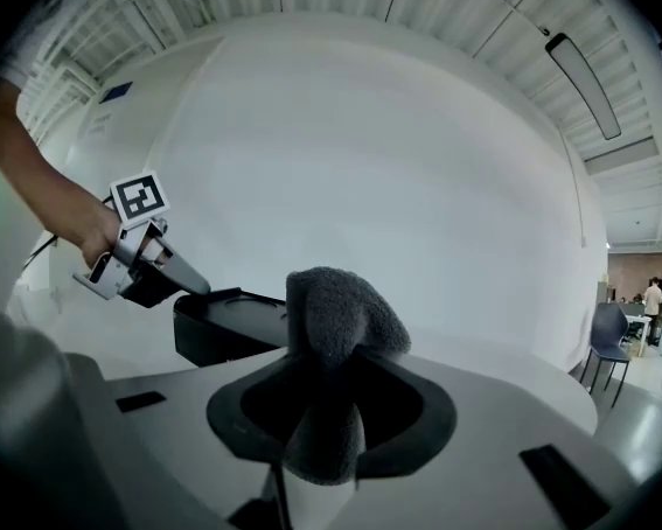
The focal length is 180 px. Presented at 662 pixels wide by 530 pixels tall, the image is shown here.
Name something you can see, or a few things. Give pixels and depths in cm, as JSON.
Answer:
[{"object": "bunched grey fleecy cloth", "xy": [335, 304], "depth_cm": 9.8}]

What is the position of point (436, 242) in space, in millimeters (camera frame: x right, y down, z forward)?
(374, -79, 571)

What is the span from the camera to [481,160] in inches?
23.03

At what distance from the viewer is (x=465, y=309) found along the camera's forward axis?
59.0 cm

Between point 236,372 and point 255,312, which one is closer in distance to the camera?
point 236,372

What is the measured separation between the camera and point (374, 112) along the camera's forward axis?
0.540 metres

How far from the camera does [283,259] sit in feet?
1.767

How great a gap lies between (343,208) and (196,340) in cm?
50.1

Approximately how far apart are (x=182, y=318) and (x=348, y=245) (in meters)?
0.458

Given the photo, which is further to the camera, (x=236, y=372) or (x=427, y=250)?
(x=427, y=250)

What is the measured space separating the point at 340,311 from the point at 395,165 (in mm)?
632

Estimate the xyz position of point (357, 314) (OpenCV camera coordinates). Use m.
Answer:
(0.015, 0.029, 0.099)

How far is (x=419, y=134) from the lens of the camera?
55.7 cm

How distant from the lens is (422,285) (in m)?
0.571

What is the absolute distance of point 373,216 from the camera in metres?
0.551

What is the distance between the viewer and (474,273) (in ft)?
1.934

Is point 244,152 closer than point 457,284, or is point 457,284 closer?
point 244,152

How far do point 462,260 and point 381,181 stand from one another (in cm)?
43.0
